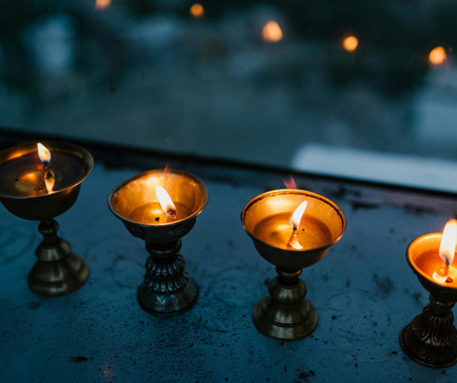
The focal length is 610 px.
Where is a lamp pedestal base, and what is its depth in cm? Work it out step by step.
Position in the image: (166, 282)
Edges: (163, 244), (169, 315)
Apparent span = sqrt((169 - 163)^2 + (315 - 244)^2) = 71 px
Physical span ≈ 5.0 cm
Depth = focal length * physical span / apparent span = 610 * 5.0 / 71 = 43.0 cm
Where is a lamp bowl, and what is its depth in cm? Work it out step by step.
Position in the image: (290, 205)
Edges: (241, 219), (344, 230)
Apparent span = sqrt((344 - 241)^2 + (230 - 219)^2) = 104 px
Physical span ≈ 6.6 cm
Depth = focal length * physical span / apparent span = 610 * 6.6 / 104 = 38.7 cm
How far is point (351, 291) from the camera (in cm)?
44.2
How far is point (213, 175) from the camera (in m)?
0.565
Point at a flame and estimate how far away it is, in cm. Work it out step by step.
Position in the image: (166, 202)
Edges: (157, 186), (174, 217)
Apparent span = sqrt((174 - 157)^2 + (217 - 186)^2) = 35 px
Physical span ≈ 2.3 cm
Depth = focal length * physical span / apparent span = 610 * 2.3 / 35 = 40.1 cm
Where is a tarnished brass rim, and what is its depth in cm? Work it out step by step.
Position in the image: (300, 193)
Edges: (243, 208), (345, 221)
Apparent span = sqrt((345 - 243)^2 + (221 - 208)^2) = 103 px
Physical span ≈ 6.6 cm
Depth = focal length * physical span / apparent span = 610 * 6.6 / 103 = 39.1 cm
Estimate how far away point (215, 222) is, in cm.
51.0
